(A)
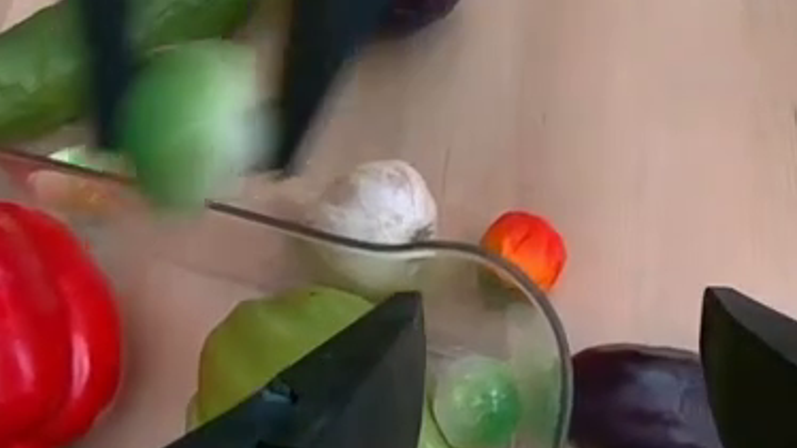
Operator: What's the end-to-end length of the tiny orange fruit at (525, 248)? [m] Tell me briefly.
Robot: My estimate is 0.030 meters.
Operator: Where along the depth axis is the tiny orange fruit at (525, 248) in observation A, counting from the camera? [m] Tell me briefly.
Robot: The camera is 0.240 meters from the tiny orange fruit at (525, 248) in observation A.
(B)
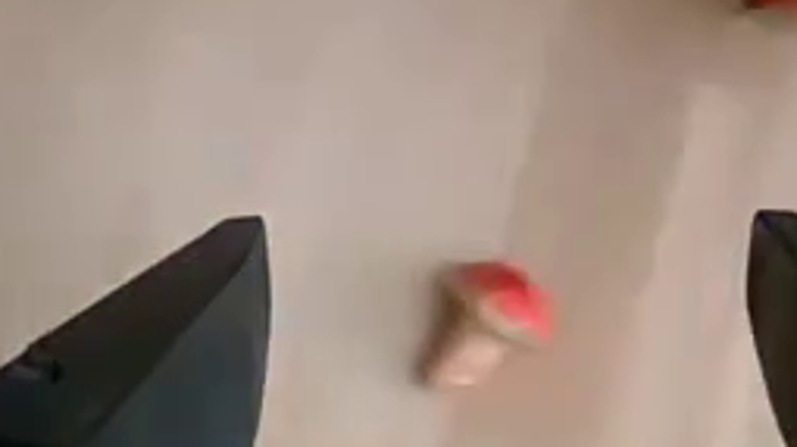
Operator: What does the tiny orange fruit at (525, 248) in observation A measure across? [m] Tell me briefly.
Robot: Roughly 0.020 meters.
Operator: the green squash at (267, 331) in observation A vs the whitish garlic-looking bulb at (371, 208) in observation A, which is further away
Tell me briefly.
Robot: That's the whitish garlic-looking bulb.
